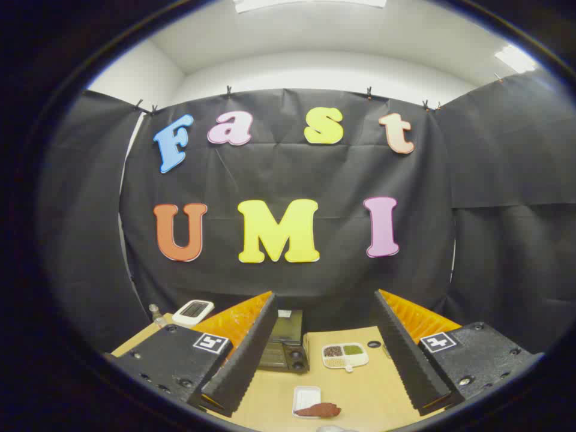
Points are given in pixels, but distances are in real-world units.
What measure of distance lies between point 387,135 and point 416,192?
1.204 feet

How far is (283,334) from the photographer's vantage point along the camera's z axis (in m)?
0.464

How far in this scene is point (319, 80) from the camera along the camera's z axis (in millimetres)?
855

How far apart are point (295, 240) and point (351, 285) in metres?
0.343

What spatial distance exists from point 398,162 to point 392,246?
481mm

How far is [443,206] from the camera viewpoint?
746 mm

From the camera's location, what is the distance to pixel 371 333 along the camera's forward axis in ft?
2.041

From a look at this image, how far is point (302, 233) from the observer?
2.745ft

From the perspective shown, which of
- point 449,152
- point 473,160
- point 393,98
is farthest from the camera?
point 393,98

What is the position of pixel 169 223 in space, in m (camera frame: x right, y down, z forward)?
(-0.617, 0.039, 0.851)

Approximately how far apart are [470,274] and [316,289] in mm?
776

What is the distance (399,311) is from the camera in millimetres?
95

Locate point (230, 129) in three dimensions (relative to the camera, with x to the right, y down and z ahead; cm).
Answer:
(-32.1, -50.5, 88.2)

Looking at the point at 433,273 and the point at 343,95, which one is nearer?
the point at 433,273

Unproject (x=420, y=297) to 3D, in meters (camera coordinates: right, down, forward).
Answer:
(0.642, 0.485, 0.718)

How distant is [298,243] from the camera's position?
83.2cm

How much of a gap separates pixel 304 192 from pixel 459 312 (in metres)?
1.090

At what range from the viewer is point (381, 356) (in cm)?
44.5

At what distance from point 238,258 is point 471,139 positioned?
134.2cm

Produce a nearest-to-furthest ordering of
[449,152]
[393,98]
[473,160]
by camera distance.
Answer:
[473,160]
[449,152]
[393,98]

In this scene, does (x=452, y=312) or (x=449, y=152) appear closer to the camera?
(x=452, y=312)

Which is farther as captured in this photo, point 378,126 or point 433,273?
point 378,126

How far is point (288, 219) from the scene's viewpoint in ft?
2.785
